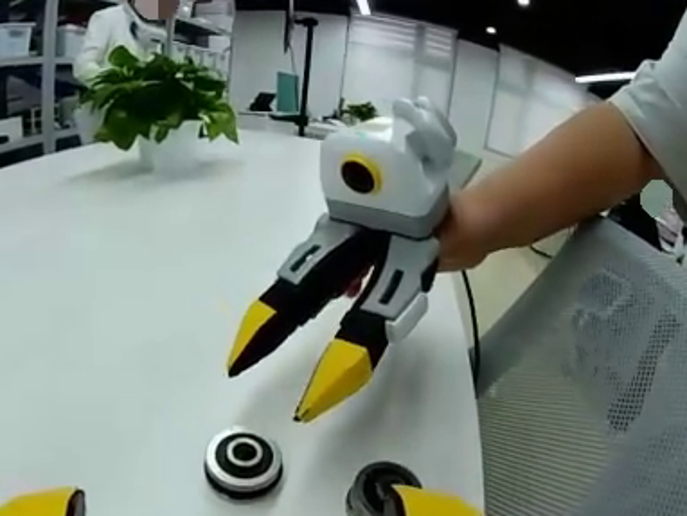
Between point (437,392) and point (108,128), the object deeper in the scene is point (108,128).
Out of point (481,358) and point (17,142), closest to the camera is point (481,358).
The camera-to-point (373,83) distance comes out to 510.1cm.
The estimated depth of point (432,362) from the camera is 33.0cm.
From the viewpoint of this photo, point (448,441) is 24.4cm away.
